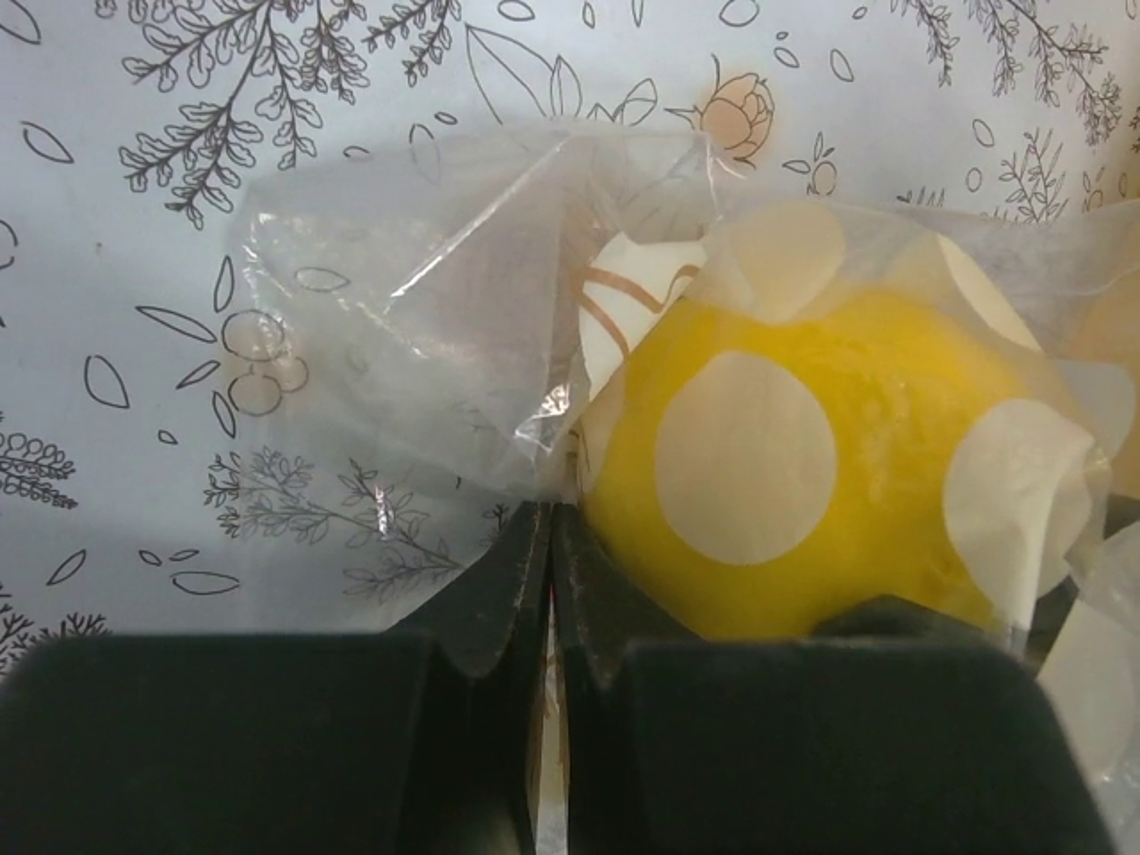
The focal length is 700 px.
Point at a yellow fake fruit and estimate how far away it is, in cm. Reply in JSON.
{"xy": [766, 462], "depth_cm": 10.5}
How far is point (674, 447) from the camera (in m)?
0.114
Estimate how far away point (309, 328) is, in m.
0.118
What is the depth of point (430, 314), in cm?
12.7
